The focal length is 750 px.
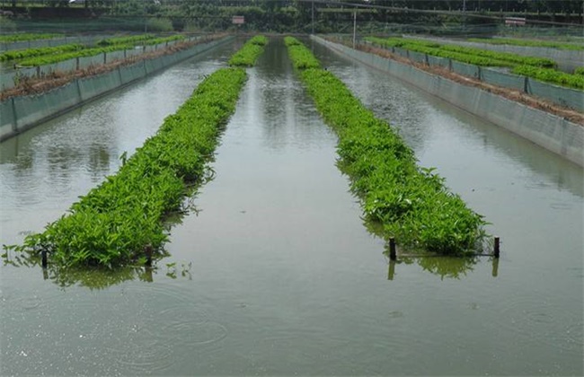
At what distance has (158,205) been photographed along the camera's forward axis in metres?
12.7

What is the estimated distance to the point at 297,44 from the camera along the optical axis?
71.8m

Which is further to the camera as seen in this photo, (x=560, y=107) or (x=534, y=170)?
(x=560, y=107)

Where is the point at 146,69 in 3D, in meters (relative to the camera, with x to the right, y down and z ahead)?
(-7.68, -6.30, 39.91)

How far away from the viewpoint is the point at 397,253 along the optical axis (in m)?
11.4

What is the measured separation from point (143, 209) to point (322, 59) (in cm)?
4456

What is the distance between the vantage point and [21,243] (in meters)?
11.6

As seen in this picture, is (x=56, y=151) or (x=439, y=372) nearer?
(x=439, y=372)

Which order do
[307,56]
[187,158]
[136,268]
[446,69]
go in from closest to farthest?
[136,268]
[187,158]
[446,69]
[307,56]

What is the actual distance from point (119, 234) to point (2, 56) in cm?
3608

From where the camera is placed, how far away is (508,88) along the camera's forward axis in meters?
29.2

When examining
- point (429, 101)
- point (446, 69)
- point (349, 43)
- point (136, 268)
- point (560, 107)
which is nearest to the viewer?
point (136, 268)

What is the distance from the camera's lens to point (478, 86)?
102ft

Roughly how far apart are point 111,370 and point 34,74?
2513 centimetres

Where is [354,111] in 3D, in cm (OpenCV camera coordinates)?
(192, -236, 2314)

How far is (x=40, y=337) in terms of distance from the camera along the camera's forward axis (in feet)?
27.6

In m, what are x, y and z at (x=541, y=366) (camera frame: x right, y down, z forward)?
(2.64, 1.89, 7.99)

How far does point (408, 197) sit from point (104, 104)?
57.8 ft

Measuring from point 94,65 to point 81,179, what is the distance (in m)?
25.6

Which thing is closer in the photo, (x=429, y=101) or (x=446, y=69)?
(x=429, y=101)

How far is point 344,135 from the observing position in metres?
20.7

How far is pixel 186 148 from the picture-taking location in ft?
56.4

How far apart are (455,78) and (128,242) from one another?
88.9ft
